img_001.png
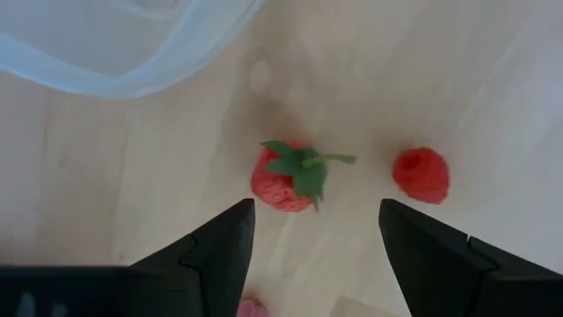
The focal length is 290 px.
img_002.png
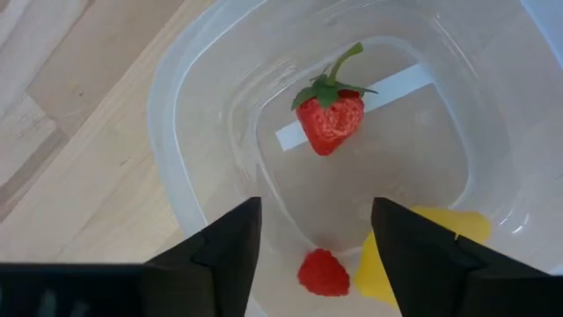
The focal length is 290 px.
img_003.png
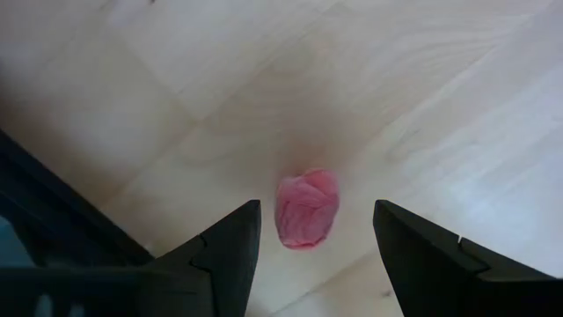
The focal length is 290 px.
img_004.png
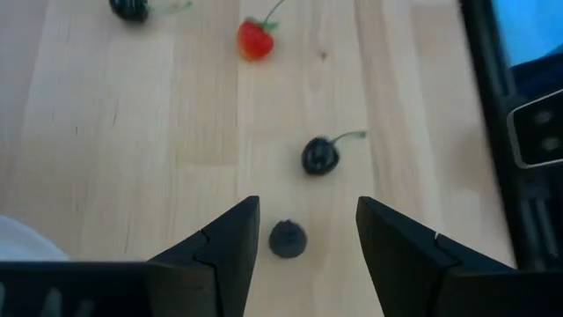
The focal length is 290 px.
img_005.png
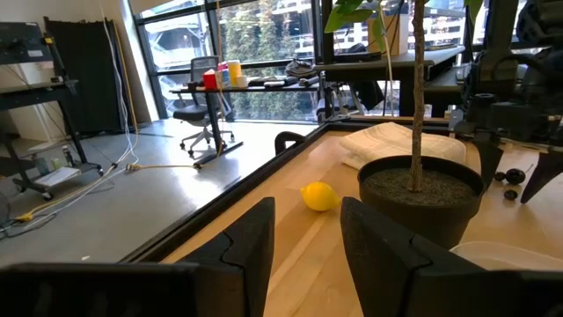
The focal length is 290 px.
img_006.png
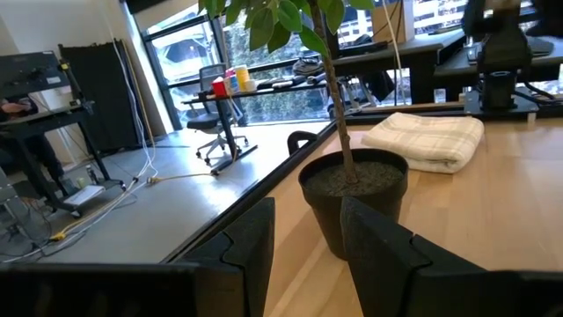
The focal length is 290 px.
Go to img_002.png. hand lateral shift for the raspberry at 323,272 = Right by 0.5 inches
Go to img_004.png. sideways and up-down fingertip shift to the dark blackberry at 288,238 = Left by 0.3 inches; down by 1.8 inches
